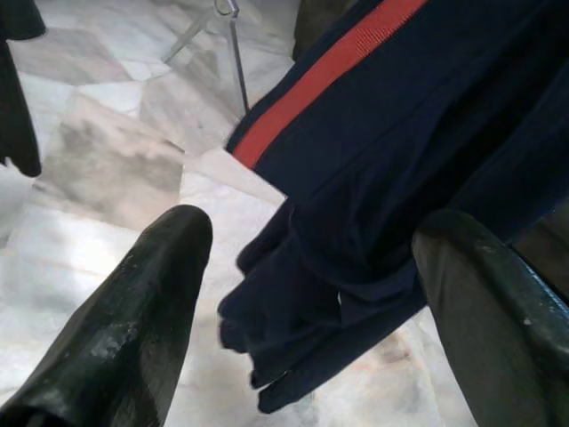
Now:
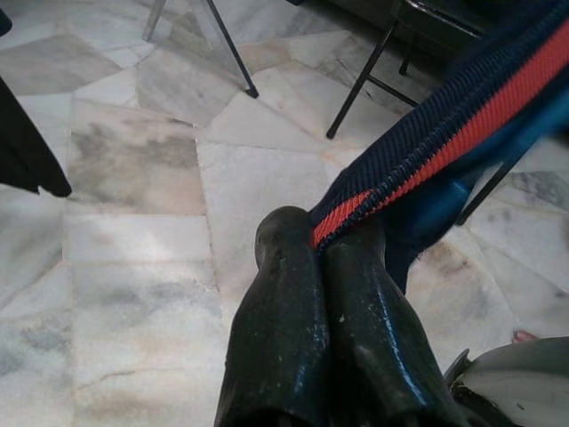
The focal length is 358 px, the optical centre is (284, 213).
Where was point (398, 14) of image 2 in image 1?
hidden
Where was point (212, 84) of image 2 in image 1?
[213, 120]
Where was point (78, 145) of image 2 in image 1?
[64, 137]
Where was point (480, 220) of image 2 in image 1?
[428, 317]
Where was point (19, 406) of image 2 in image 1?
out of view
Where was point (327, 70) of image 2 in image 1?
hidden
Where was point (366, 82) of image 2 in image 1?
hidden
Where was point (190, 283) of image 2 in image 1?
hidden
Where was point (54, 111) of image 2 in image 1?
[51, 98]
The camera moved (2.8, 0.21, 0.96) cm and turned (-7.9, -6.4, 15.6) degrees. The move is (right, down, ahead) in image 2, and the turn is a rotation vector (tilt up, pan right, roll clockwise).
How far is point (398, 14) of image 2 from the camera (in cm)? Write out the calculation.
Match in image 1: hidden, so can't triangulate
Depth by eye ~ 70.5 cm
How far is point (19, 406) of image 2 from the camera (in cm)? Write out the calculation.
Match in image 1: out of view, so can't triangulate
Depth by eye ~ 58.2 cm
